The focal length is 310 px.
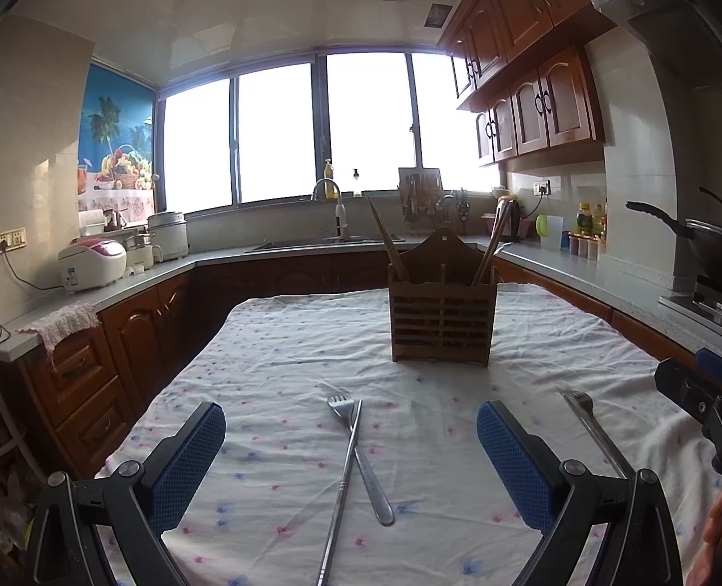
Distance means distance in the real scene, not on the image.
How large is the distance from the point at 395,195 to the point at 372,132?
18.06 inches

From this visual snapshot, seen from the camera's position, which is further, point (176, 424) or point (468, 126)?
point (468, 126)

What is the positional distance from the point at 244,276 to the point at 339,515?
137.0 cm

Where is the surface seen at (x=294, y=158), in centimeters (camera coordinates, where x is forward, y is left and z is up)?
(192.6, 43.4, 89.7)

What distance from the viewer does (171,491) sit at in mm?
61

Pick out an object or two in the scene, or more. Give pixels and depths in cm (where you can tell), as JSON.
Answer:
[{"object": "thin metal rod", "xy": [339, 497], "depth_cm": 21.9}, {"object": "slatted wooden caddy", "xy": [440, 313]}, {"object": "silver steel fork", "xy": [359, 456], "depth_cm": 27.1}]

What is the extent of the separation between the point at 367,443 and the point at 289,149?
6.653 feet

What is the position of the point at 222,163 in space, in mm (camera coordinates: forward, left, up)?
(1869, 932, 893)

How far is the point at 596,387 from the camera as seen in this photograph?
1.007ft

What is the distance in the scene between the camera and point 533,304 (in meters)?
0.611

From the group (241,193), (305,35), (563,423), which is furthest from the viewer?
(241,193)

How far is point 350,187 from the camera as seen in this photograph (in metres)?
1.911

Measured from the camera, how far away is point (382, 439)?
0.294 m

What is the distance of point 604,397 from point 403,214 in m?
1.606

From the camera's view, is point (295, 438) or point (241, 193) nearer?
point (295, 438)

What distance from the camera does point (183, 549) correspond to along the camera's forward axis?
0.494 ft

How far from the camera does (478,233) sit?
1763 mm

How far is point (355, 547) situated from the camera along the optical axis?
17.1 cm
